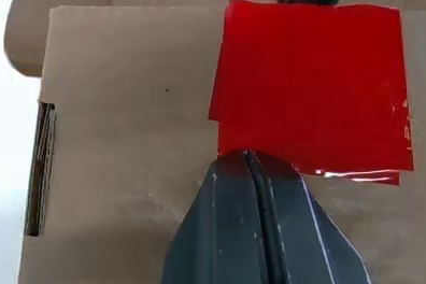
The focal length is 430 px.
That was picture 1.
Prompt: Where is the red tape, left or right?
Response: Right

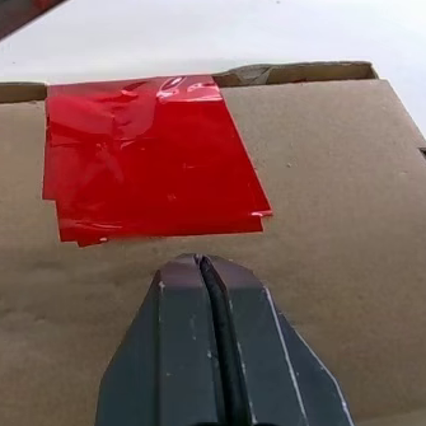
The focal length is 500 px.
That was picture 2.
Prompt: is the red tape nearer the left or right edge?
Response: Left

